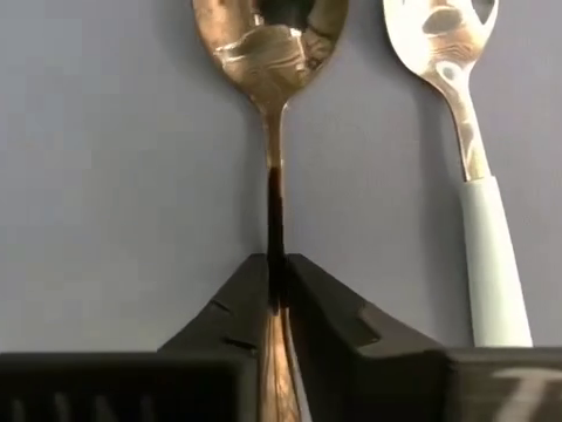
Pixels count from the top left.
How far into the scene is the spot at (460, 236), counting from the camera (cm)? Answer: About 11.6cm.
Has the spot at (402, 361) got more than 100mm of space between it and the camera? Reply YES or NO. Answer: NO.
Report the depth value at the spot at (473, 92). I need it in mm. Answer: About 108mm.
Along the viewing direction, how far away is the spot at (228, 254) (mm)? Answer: About 113mm.
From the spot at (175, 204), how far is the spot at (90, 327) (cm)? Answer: About 4.6cm.
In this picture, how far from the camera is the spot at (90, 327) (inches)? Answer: About 4.4in.
